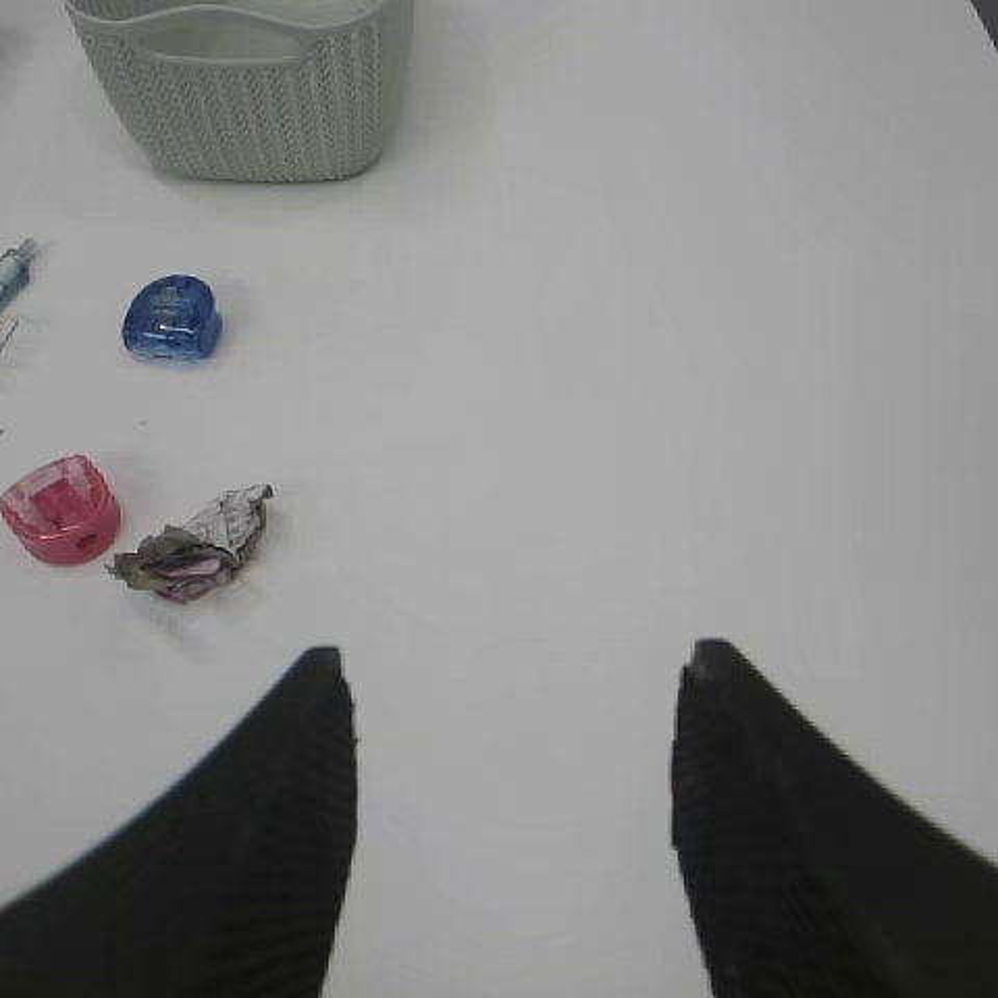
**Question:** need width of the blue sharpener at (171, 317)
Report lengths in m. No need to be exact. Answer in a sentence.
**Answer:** The real-world width of the blue sharpener at (171, 317) is close to 0.04 meters.

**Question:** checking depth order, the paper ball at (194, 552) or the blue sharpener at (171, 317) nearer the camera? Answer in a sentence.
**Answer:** For the paper ball at (194, 552) versus the blue sharpener at (171, 317), closer to the camera is the paper ball.

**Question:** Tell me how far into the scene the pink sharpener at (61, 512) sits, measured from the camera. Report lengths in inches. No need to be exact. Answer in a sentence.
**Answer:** Along the camera's viewing axis, the pink sharpener at (61, 512) is 15 inches out.

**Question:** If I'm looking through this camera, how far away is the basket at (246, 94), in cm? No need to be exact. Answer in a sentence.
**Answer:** Along the camera's viewing axis, the basket at (246, 94) is 47 centimeters out.

